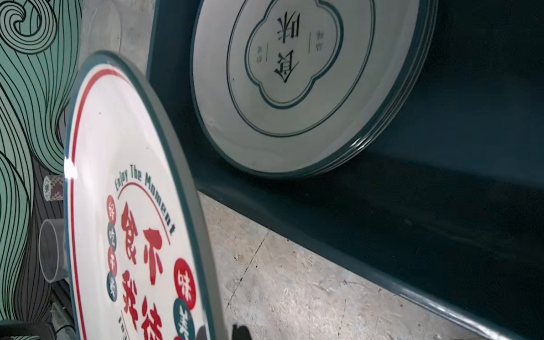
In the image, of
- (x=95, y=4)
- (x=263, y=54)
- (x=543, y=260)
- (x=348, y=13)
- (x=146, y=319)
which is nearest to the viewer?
(x=146, y=319)

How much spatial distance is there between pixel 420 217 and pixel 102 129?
7.74 inches

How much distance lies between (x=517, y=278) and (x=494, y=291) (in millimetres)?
24

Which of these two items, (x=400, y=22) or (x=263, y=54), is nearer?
(x=400, y=22)

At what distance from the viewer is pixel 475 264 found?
185 mm

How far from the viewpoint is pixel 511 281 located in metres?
0.175

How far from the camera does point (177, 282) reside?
0.115 metres

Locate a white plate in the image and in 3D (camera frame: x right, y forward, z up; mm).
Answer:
(132, 258), at (-73, 152, -43)

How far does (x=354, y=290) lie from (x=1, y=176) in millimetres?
640

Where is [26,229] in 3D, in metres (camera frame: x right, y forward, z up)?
(-0.509, 0.561, -0.117)

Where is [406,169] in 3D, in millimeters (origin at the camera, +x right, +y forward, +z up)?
(85, 221, 0)

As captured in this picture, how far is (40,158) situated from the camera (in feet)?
1.837

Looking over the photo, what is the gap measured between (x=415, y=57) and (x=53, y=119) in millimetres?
653

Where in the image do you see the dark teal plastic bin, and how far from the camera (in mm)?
[482,229], 198 mm

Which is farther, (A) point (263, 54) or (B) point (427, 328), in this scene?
(A) point (263, 54)

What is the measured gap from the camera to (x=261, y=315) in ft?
0.962

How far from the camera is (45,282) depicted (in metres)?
0.612

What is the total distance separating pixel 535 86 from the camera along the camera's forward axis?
187 mm

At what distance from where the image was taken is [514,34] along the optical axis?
7.51 inches
